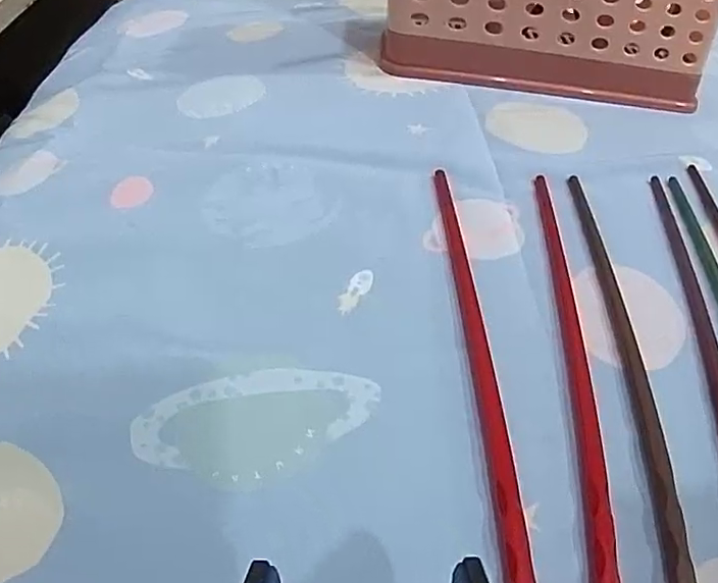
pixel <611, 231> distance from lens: 24cm
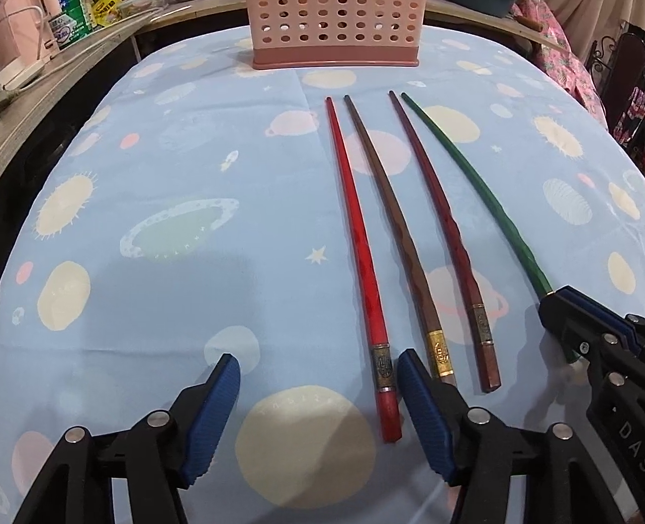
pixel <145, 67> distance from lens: 33cm
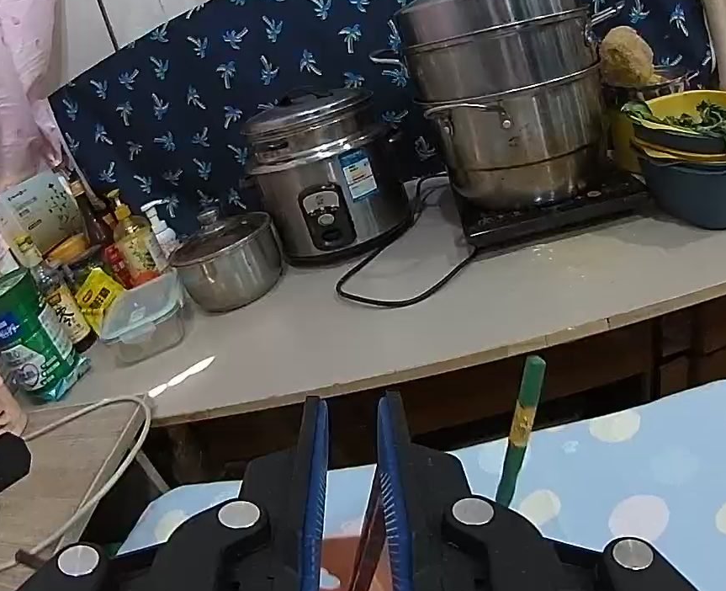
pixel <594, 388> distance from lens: 72cm
